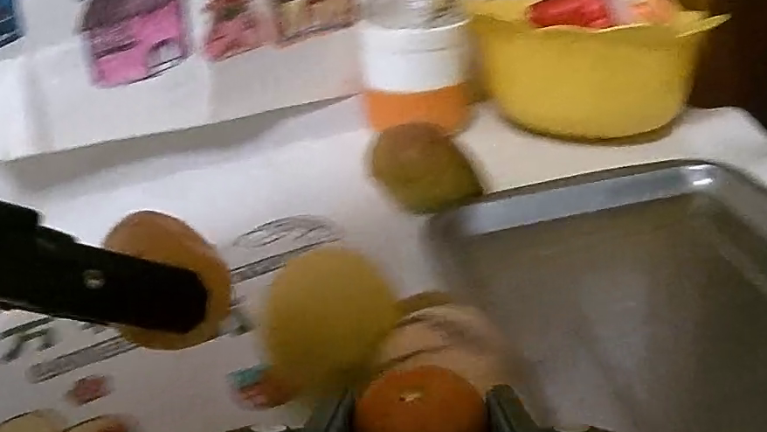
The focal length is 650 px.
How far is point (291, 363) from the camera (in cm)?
23.3
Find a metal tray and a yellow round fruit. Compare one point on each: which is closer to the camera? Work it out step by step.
Metal tray: at (666, 303), depth ≈ 29.3 cm
Yellow round fruit: at (332, 307), depth ≈ 22.9 cm
Comparison: 22.9 < 29.3
Closer: yellow round fruit
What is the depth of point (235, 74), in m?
0.457
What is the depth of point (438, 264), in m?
0.324
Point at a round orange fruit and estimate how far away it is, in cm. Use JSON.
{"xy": [419, 421], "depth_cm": 13.0}
